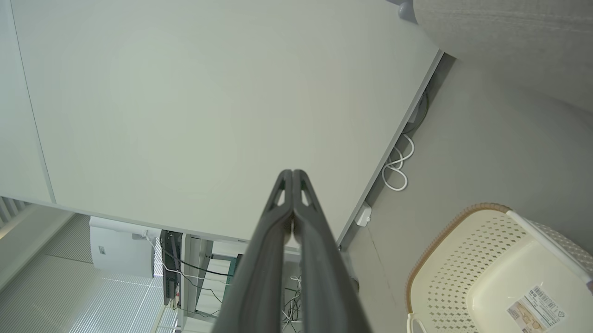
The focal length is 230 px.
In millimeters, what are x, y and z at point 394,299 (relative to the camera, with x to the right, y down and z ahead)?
(317, 427, 700)

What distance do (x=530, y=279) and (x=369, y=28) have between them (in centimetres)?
65.0

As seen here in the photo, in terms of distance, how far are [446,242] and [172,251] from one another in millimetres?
1181

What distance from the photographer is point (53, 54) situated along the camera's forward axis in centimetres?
57.6

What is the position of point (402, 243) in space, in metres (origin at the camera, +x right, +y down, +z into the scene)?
(0.351, 0.258, 0.731)

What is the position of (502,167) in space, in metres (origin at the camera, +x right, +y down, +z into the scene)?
(0.455, 0.006, 0.476)

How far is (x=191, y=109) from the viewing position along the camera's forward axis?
68.6cm

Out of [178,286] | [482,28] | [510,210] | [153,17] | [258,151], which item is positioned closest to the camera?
[482,28]

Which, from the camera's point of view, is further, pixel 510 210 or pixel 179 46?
pixel 179 46

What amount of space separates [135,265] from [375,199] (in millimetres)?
1220

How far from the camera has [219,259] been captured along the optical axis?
2.061 metres

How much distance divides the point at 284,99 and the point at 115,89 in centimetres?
49.1

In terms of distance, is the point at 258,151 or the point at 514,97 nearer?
the point at 514,97

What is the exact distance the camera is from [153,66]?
2.024 feet

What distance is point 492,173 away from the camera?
49.5 cm

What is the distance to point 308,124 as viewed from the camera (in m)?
0.732

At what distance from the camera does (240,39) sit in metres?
0.599

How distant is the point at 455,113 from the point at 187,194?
3.044 feet

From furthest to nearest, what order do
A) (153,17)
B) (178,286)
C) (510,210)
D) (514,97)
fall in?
1. (178,286)
2. (153,17)
3. (514,97)
4. (510,210)

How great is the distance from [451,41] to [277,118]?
488 mm

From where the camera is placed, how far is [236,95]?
0.673 metres

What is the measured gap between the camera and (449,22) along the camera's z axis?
283mm

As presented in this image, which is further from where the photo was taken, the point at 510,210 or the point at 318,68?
the point at 318,68
